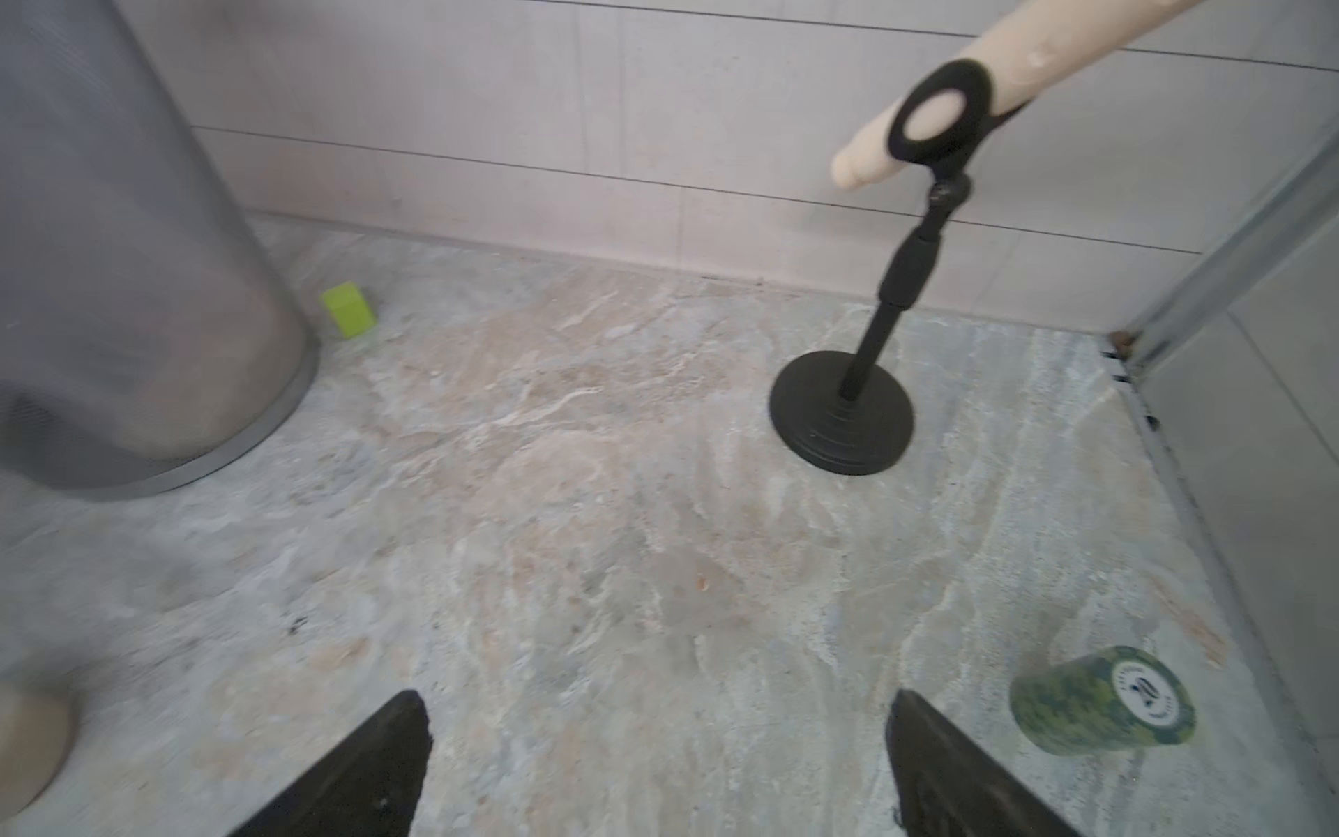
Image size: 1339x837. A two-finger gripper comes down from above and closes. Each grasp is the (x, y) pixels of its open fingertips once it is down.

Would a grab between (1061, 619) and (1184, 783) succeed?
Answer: Yes

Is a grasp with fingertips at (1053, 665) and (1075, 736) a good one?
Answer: No

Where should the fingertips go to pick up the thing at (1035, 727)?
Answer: [[1055, 640], [1138, 779]]

